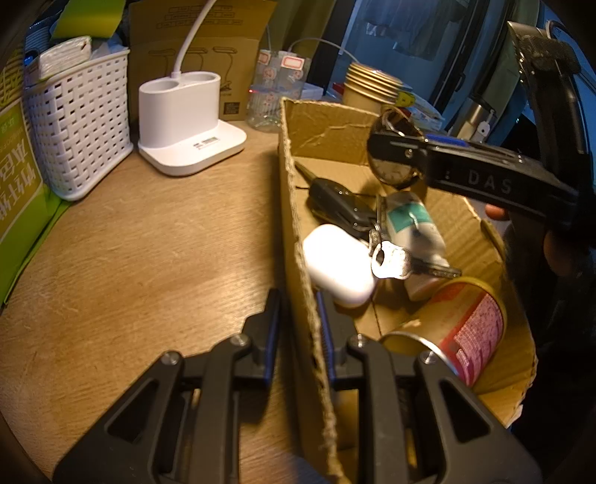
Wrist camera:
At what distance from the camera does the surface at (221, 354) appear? approx. 2.7 inches
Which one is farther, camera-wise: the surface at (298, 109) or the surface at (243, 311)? the surface at (298, 109)
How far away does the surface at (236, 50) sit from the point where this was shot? approx. 7.5 inches
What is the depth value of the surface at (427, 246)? approx. 5.0 inches
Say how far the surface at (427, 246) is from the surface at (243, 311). approx. 4.7 inches
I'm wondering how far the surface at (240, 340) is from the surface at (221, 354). approx. 0.4 inches
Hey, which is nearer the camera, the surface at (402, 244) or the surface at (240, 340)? the surface at (240, 340)
